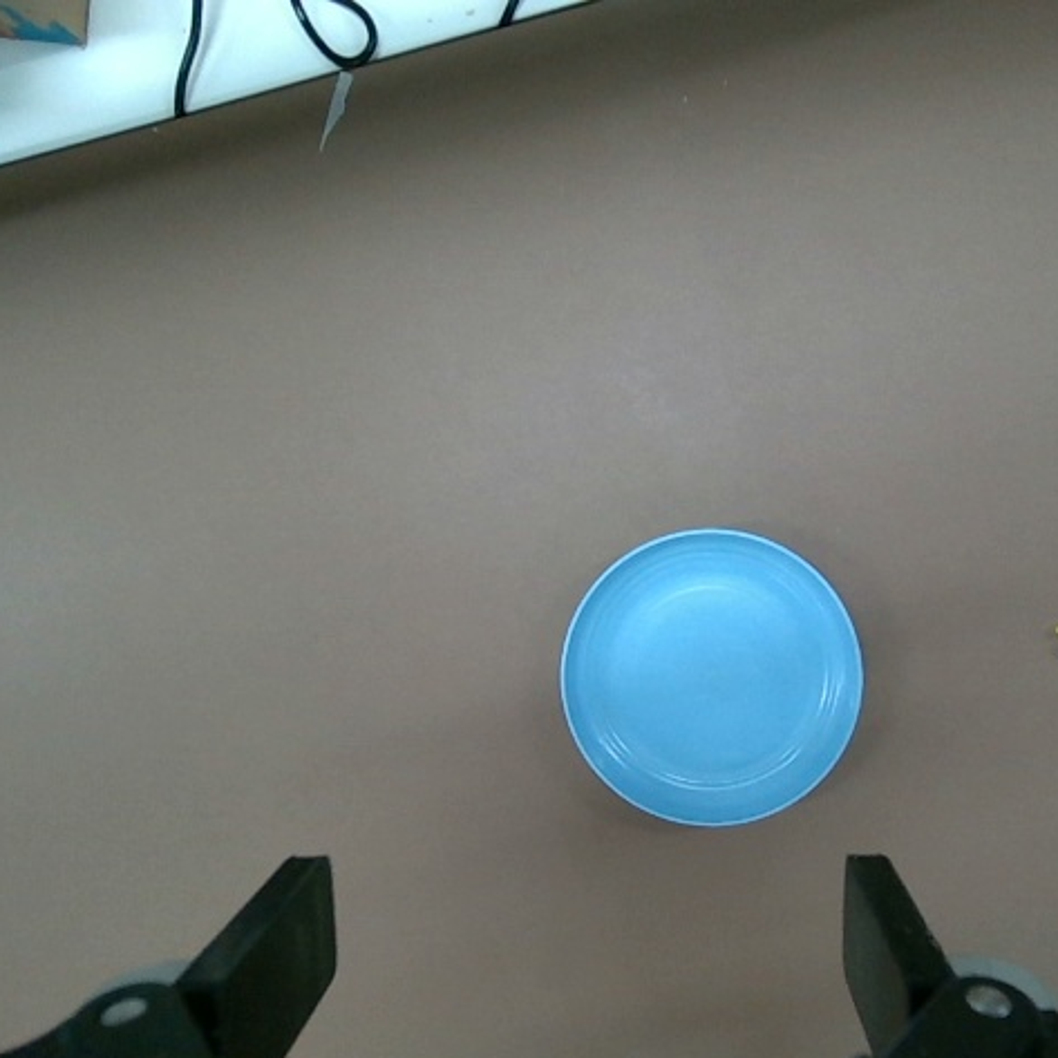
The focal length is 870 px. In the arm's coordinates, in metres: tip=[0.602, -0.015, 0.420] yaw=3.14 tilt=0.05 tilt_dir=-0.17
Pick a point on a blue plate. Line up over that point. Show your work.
Blue plate: at (712, 665)
Spot straight below the gripper: (663, 588)
Offset right in the image ≈ 0.032 m
Offset up in the image ≈ -0.053 m
Image right, in the arm's axes = (cos(yaw), sin(yaw)) = (cos(3.14), sin(3.14)) = (-1.000, 0.002)
Image up, in the arm's axes = (-sin(yaw), cos(yaw)) = (-0.002, -1.000)
Move = offset right × image right + offset up × image up = 0.032 × (-1.000, 0.002) + (-0.053) × (-0.002, -1.000) = (-0.032, 0.053) m
Goal = tip + move = (0.602, -0.015) + (-0.032, 0.053) = (0.570, 0.038) m
Distance to move = √((-0.032)² + 0.053²) = 0.062 m
Lined up already (within 0.02 m)? 0.062 ≥ 0.02, so no
